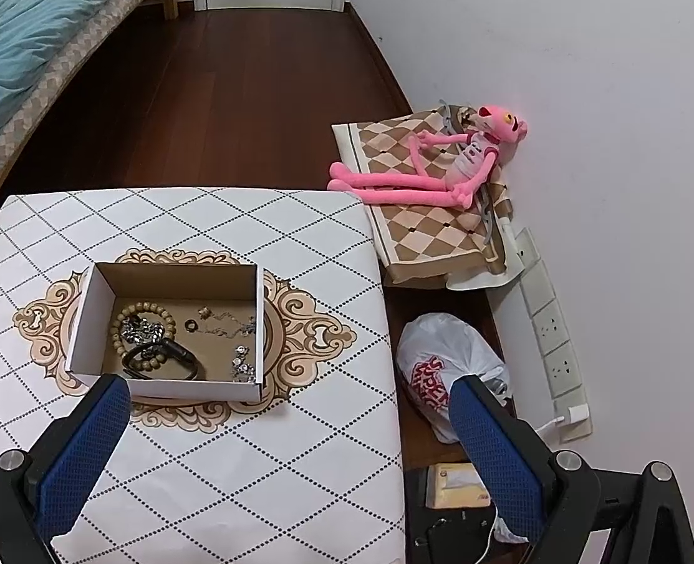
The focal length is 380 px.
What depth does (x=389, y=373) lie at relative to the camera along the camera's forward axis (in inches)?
15.81

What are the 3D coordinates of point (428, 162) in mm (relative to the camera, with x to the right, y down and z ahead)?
(212, -297, 927)

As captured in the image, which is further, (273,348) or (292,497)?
(273,348)

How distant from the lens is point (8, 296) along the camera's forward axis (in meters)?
0.34

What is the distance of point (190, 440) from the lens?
32.4cm

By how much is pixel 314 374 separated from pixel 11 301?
386mm

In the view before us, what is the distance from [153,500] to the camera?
0.933 ft

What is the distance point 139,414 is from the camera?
32.3cm

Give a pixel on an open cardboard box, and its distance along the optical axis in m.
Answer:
(86, 318), 0.304 m

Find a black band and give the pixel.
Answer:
(167, 362)

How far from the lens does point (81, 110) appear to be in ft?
3.79

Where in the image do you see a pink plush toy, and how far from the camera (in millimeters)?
(475, 158), 774 millimeters

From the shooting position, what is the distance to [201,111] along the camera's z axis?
4.067 ft

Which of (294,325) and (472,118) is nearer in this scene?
(294,325)

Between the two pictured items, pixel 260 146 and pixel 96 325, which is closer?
pixel 96 325

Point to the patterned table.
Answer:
(229,480)

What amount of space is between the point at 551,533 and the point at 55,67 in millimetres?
1097

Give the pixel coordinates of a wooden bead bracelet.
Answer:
[142,310]

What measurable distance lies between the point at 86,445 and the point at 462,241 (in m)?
0.81

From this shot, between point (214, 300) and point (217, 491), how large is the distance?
0.20 m

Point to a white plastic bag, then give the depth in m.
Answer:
(448, 368), 0.704 m

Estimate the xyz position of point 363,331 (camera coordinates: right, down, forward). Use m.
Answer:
(0.019, 0.054, 0.420)

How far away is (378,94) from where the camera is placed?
1478 millimetres
